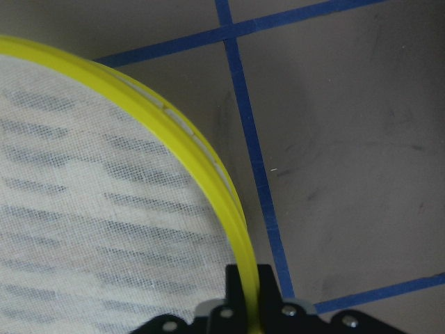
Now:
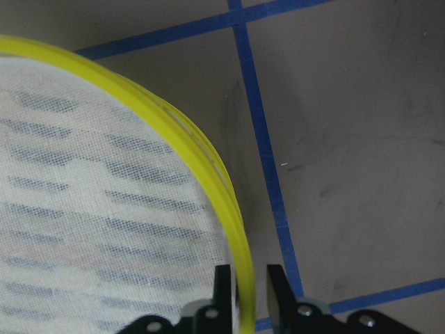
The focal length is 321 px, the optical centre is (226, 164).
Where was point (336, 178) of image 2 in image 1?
[323, 182]
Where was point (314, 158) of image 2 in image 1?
[302, 164]
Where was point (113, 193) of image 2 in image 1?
[112, 197]
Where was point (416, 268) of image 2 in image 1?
[401, 268]
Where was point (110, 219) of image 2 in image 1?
[113, 220]
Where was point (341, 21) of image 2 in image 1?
[325, 36]
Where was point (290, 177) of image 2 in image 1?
[280, 181]
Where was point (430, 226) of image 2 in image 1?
[412, 227]
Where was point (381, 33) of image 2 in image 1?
[362, 46]
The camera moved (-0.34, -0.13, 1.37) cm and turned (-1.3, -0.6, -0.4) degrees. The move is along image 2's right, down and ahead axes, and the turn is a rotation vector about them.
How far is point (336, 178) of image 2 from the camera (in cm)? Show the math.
In image 1: (323, 182)
Lens distortion: small
Without the rotation = (323, 182) rotated by (1.3, 0.6, 0.4) degrees = (326, 175)
Parallax in x = 326 − 336 = -10 px
Pixels from centre = 326 − 226 = 100 px
Depth = (focal length × move right − pixels from centre × move ahead) ÷ parallax = (321 × (-0.34) − 100 × 1.37) ÷ (-10) = (-109.14 − 137) ÷ (-10) = -246.14 ÷ (-10) = 24.6 cm
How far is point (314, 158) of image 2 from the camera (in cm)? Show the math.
In image 1: (302, 164)
Lens distortion: small
Without the rotation = (302, 164) rotated by (1.3, 0.6, 0.4) degrees = (306, 157)
Parallax in x = 306 − 314 = -8 px, too small to triangulate
Estimated depth ≈ 24.7 cm
